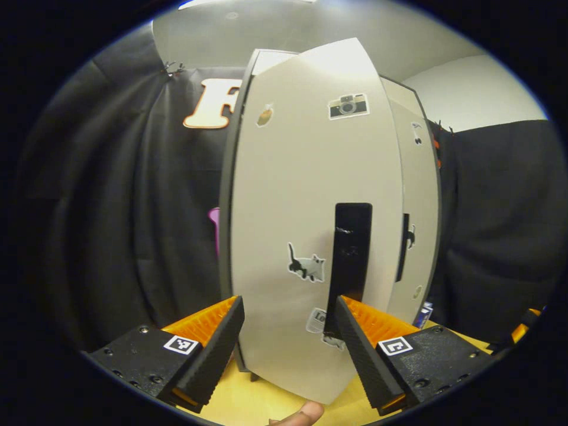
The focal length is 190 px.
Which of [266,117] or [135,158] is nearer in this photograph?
[266,117]

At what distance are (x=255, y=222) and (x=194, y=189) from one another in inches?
17.75

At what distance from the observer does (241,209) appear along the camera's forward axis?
11.29 inches

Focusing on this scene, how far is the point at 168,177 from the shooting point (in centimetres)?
57.8

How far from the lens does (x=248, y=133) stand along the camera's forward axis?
29.2 cm

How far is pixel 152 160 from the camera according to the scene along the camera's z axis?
21.31 inches

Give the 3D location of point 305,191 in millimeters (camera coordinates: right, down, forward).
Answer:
(24, -27, 209)

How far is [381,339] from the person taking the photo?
7.1 cm

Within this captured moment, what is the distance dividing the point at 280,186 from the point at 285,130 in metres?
0.09

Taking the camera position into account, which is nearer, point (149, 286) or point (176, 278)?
point (149, 286)

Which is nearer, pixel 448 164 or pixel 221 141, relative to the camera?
pixel 221 141

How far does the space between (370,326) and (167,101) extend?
0.94 m

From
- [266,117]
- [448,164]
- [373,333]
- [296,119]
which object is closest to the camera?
[373,333]

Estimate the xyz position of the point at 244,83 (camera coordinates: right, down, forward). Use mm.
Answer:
(-88, -319, 311)

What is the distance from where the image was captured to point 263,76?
289 millimetres

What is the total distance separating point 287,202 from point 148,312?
0.68 m

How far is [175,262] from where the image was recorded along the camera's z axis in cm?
59.4

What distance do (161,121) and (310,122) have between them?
0.68m

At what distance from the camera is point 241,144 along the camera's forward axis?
0.30 meters

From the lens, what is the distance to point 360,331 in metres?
0.08

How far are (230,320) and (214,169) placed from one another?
0.61m

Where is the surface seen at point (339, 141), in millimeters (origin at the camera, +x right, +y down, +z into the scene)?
(58, -86, 182)

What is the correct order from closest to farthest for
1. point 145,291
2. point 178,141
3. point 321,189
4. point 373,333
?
point 373,333, point 321,189, point 145,291, point 178,141
